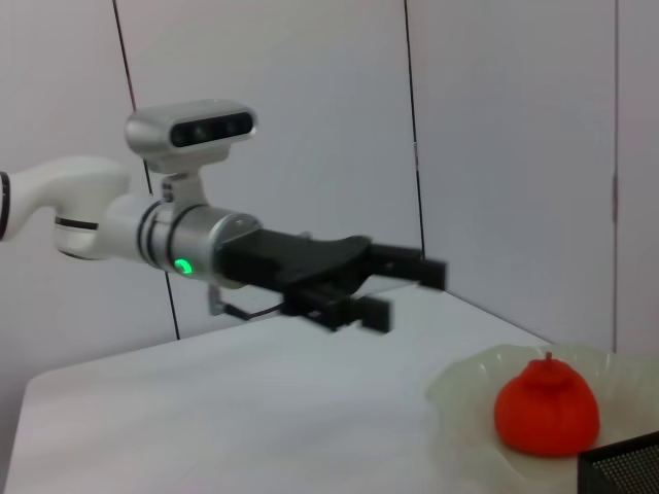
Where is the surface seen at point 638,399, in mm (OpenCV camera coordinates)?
(264, 132, 549)

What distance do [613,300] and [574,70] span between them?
236mm

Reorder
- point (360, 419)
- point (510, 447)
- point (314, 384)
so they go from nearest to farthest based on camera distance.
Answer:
point (510, 447), point (360, 419), point (314, 384)

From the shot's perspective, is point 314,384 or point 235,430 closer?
point 235,430

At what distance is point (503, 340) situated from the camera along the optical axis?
77.5 centimetres

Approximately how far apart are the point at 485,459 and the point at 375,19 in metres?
0.646

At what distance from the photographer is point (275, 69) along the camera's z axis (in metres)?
0.859

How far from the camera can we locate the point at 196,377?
758mm

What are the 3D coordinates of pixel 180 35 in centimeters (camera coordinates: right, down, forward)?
(-20.0, -27.4, 80.8)

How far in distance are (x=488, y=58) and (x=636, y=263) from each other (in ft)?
0.993

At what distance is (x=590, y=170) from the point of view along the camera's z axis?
0.635 meters

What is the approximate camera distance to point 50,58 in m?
0.764

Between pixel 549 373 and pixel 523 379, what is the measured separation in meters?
0.022

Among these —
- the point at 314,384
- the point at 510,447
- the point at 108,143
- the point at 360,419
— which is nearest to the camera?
the point at 510,447

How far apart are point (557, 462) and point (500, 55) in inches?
17.85

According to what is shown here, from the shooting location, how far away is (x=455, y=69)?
820 mm

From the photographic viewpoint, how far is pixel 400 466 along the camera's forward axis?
21.31 inches

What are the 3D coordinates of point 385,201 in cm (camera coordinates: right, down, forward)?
(7.6, -7.3, 96.3)

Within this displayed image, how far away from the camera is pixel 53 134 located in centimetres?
78.3

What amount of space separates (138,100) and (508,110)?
46.2 centimetres

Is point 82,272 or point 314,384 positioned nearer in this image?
point 314,384

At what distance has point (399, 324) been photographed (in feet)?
2.809

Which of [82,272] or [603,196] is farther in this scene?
[82,272]
